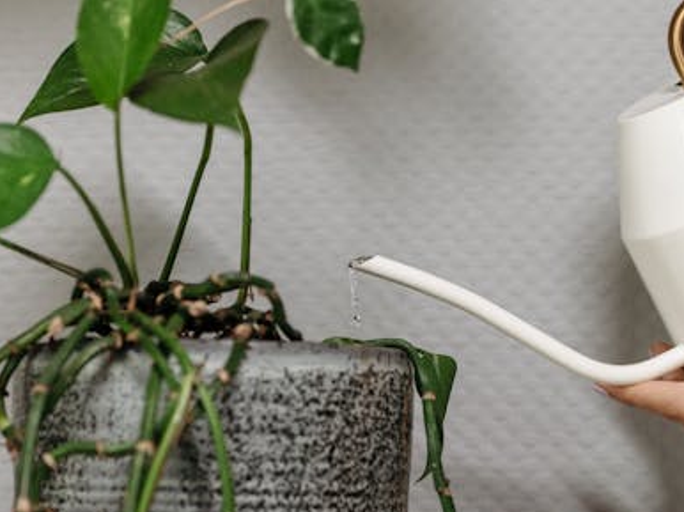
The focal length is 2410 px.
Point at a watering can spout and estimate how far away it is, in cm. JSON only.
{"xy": [520, 326], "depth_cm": 116.5}
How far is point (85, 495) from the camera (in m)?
1.09
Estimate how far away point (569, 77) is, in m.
1.33
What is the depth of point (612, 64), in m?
1.32
